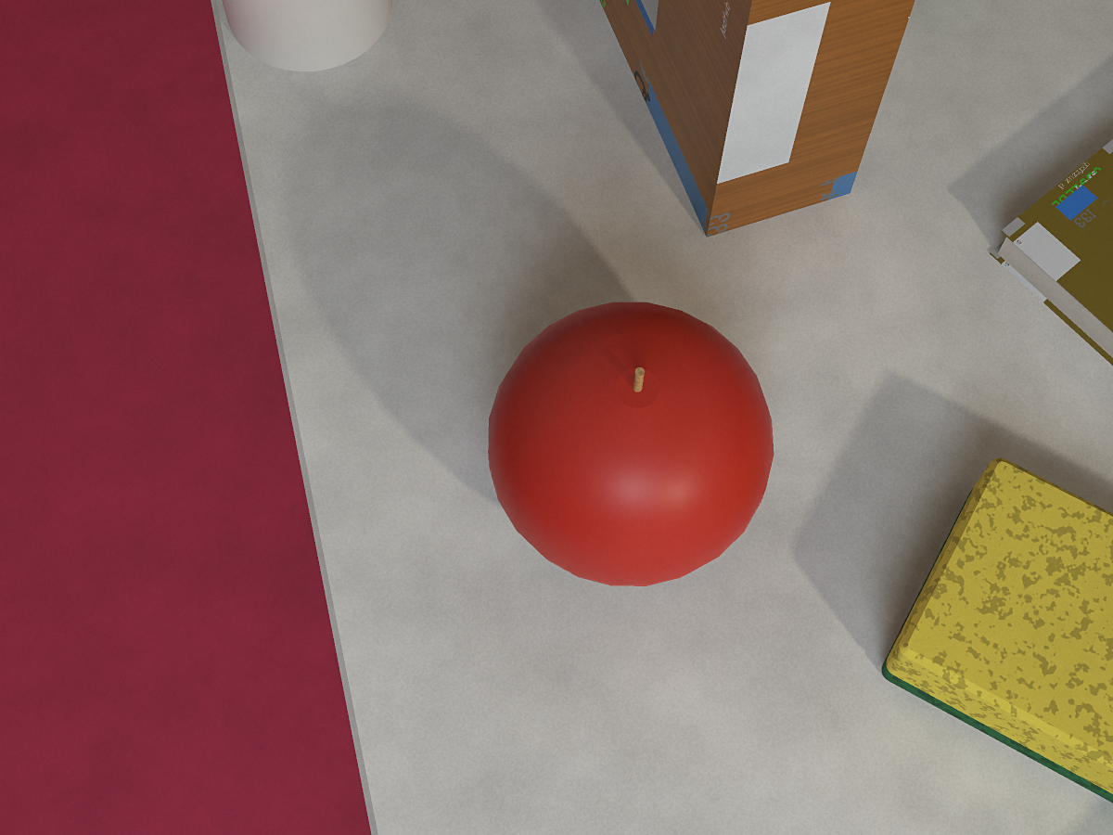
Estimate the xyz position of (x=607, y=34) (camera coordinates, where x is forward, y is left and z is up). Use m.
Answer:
(0.575, -0.019, 0.138)

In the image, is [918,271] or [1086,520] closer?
[1086,520]

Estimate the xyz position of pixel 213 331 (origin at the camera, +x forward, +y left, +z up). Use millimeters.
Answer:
(1199, 257, 64)

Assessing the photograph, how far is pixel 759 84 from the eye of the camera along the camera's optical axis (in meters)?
0.466

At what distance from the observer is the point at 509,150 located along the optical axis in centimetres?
55.5

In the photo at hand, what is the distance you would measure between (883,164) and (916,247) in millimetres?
34

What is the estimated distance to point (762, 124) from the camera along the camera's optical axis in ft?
1.598

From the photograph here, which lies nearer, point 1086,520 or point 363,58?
point 1086,520

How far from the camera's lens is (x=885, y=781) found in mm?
467

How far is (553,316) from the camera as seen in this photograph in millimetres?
528

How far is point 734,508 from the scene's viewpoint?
0.443 m

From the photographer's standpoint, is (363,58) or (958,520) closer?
(958,520)

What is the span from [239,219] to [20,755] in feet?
1.413

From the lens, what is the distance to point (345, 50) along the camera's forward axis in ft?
1.846

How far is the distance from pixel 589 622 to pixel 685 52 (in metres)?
0.179

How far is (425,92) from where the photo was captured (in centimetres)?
56.4

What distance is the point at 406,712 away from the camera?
47.4cm

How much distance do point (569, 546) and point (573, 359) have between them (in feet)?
0.171

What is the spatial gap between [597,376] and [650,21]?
0.150m

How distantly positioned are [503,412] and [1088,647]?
0.179 meters

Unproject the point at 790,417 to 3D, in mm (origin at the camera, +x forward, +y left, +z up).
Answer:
(515, -75, 0)
